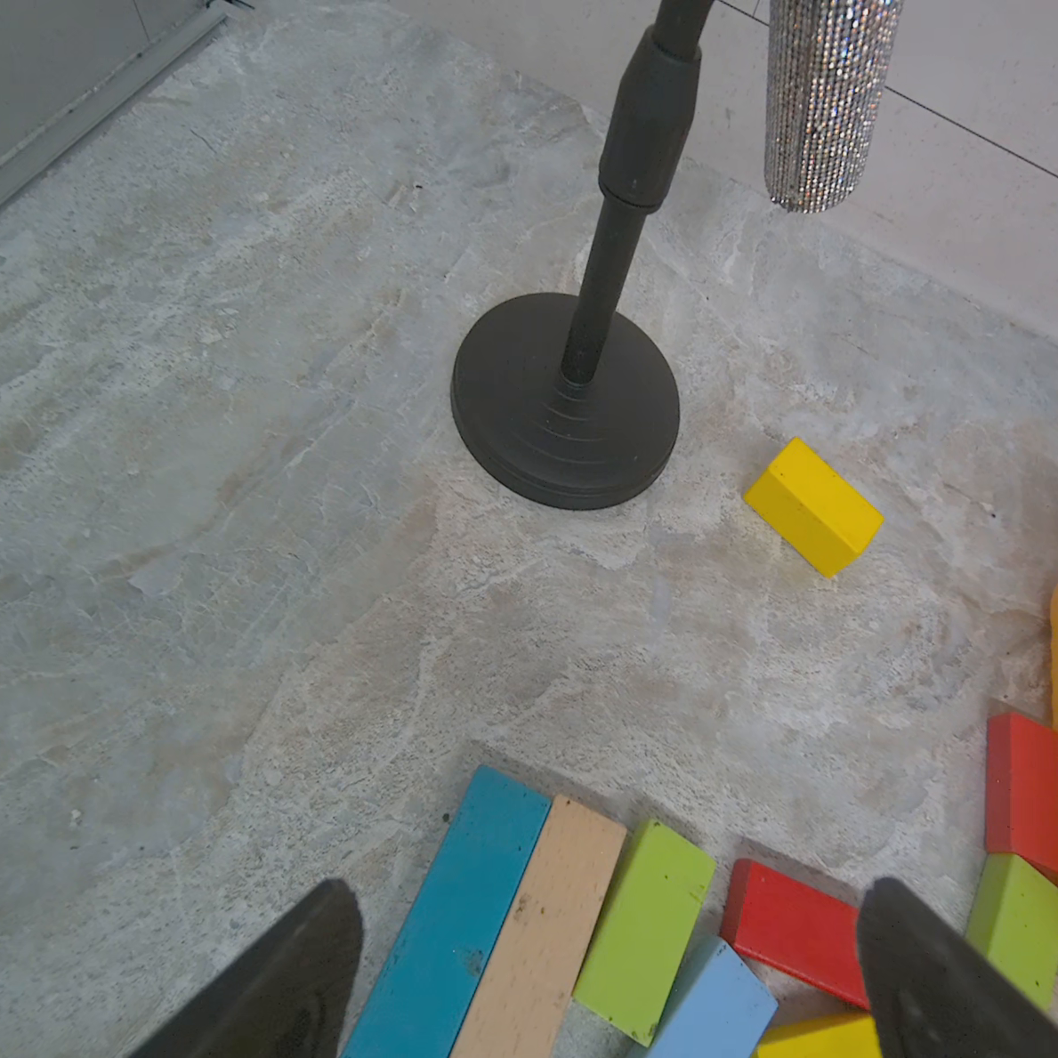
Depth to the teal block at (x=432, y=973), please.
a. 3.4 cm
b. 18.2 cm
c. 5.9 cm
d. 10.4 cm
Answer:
b.
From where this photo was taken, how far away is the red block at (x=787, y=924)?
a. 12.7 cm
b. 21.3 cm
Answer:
b.
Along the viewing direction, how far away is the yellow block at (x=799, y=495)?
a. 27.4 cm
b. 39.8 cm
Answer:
a.
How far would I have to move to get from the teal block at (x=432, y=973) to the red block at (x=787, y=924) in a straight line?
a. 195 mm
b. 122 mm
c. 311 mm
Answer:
b.
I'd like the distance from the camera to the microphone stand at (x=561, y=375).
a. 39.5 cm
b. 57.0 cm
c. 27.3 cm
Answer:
c.
